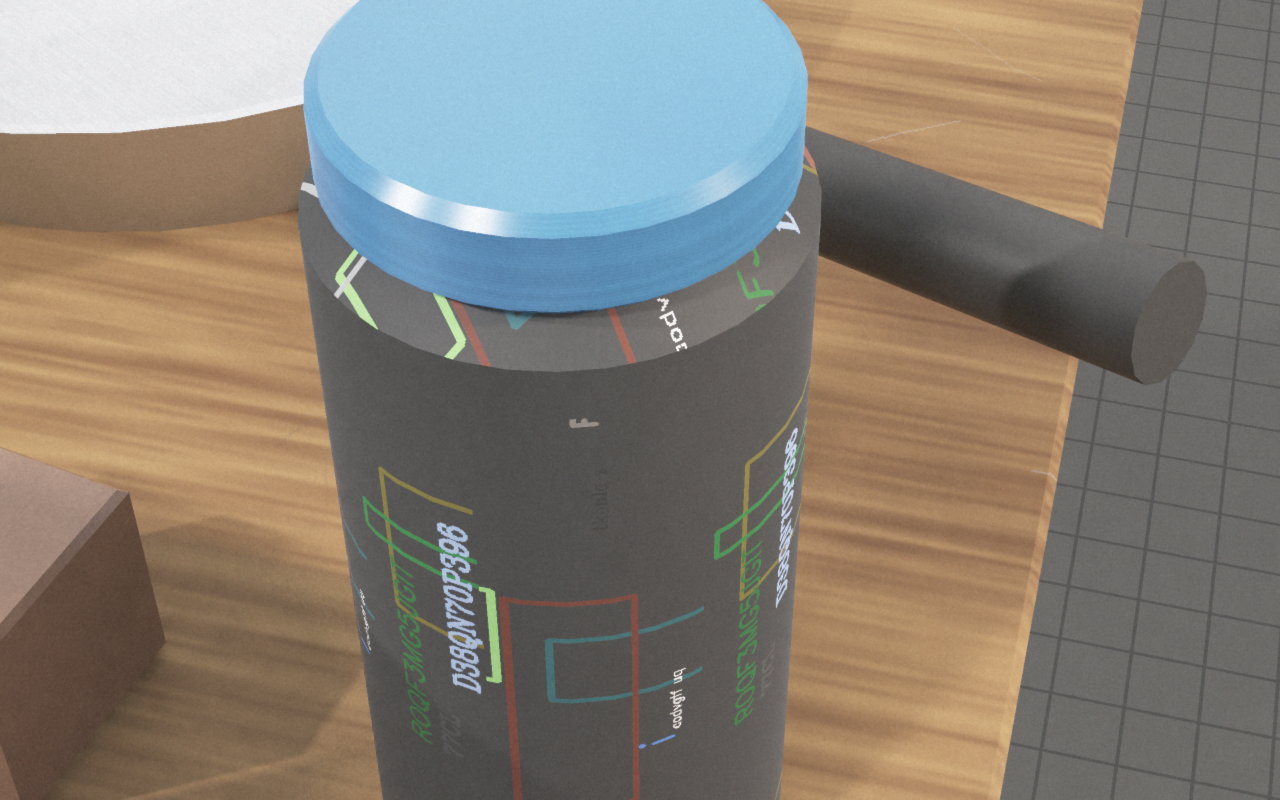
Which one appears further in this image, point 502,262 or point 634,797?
point 634,797

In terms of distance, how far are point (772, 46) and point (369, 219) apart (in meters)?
0.06

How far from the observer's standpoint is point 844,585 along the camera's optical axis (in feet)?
1.31

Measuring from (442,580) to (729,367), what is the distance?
5.1 cm

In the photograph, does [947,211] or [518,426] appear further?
[947,211]

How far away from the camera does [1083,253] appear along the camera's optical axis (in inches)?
14.03

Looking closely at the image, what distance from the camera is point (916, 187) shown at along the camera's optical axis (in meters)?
0.38

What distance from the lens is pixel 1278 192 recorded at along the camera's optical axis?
161.4 centimetres

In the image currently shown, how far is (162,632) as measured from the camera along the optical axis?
1.268 ft

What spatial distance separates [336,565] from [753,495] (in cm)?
14.2

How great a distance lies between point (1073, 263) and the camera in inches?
14.02

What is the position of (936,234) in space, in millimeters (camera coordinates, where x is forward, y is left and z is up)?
(373, -52, 29)

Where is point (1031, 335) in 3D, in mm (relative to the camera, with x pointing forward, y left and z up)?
(366, -67, 11)

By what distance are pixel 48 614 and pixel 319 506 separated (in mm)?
76

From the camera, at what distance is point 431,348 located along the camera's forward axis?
0.25 m

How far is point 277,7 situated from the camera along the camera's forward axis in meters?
0.53

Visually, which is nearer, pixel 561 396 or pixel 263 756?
pixel 561 396
